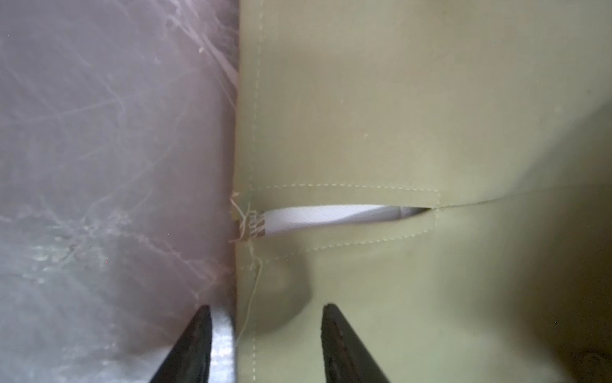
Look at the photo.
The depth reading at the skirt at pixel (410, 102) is 10.6 centimetres.
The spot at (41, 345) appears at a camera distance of 7.6 centimetres.
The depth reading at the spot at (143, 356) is 9.0 centimetres.
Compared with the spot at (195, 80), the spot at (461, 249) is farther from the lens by 4.9 centimetres.
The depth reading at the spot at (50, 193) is 7.0 centimetres.
